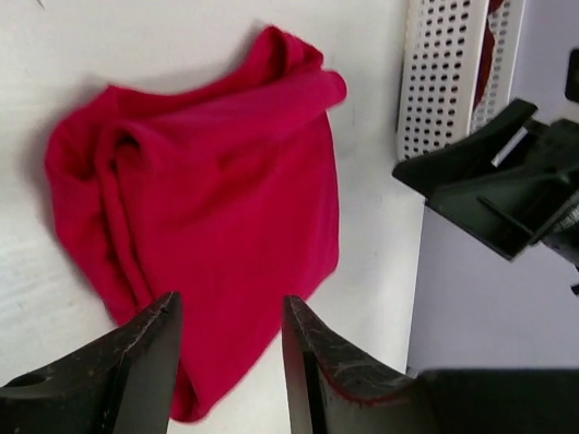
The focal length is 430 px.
> If the white lattice basket @ column 447, row 19 were dragged vertically to the bottom of the photo, would the bottom-left quarter contain it?
(a) no
(b) yes
a
> Does a leftward nudge carry the red cloth @ column 200, row 194 away from the centre or toward the centre of the image?
(a) away from the centre
(b) toward the centre
a
